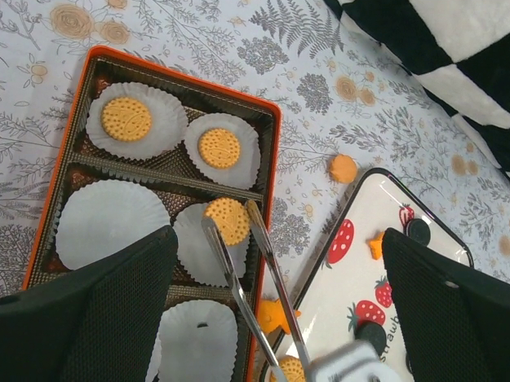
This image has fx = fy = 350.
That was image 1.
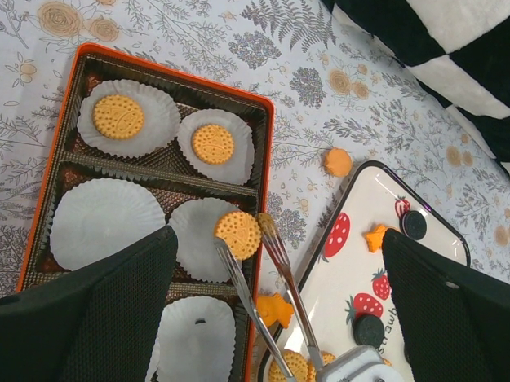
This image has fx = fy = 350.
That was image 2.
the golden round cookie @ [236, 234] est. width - 4.5 cm
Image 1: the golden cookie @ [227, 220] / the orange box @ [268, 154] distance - 10.6 cm
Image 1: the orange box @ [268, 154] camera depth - 39.9 cm
